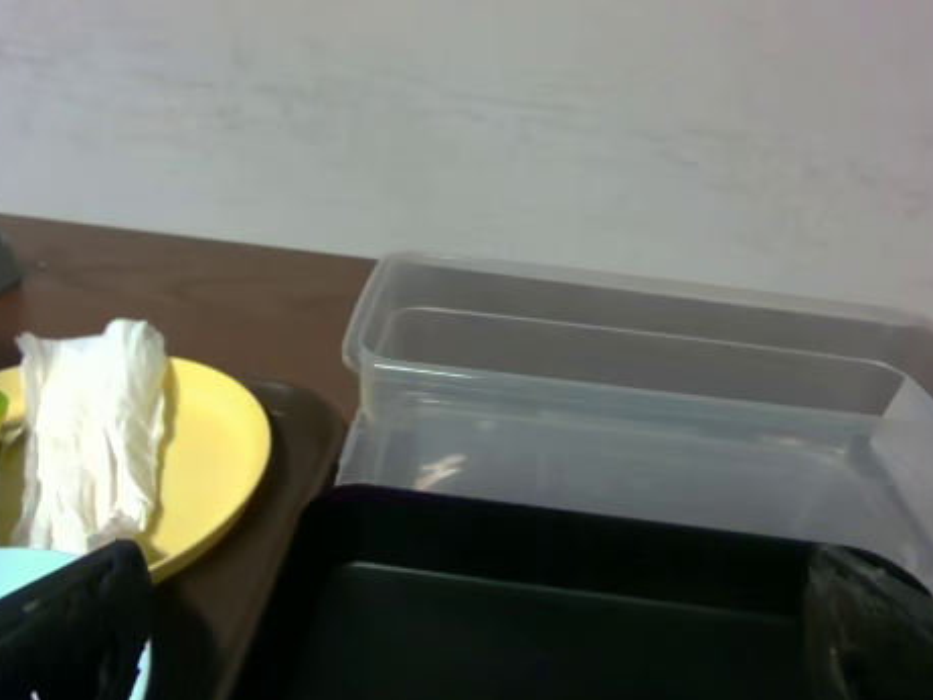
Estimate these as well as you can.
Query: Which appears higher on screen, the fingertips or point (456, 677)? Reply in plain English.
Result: In the photo, the fingertips appear higher than point (456, 677).
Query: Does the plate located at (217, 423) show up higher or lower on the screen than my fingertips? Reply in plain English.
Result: The plate located at (217, 423) is higher in the shot.
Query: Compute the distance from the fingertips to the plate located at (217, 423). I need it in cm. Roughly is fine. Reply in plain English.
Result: 30 centimeters, roughly.
